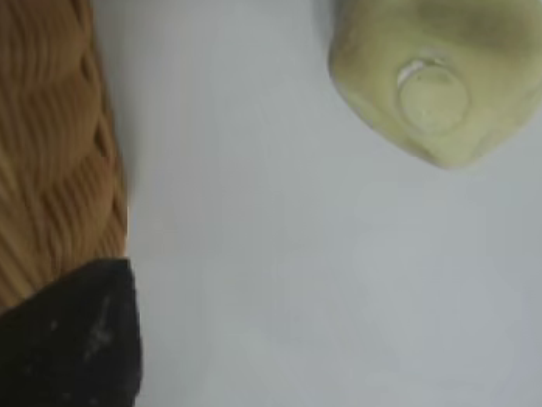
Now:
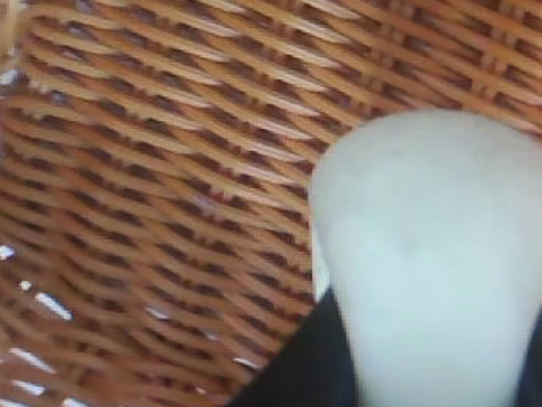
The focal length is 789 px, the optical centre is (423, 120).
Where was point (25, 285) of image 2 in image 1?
out of view
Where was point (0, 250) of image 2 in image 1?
out of view
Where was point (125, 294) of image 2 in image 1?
out of view
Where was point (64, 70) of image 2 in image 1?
out of view
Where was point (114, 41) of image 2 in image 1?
out of view
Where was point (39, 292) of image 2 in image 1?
out of view
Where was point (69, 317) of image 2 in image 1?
out of view
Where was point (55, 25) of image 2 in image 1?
out of view
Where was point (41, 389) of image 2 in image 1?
out of view
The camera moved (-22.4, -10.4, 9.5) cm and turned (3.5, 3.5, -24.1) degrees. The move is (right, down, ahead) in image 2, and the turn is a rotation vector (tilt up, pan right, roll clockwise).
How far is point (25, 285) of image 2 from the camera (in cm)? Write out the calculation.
Match in image 1: out of view, so can't triangulate
Depth: about 18.9 cm
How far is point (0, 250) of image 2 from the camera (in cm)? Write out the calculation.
Match in image 1: out of view, so can't triangulate
Depth: about 18.6 cm
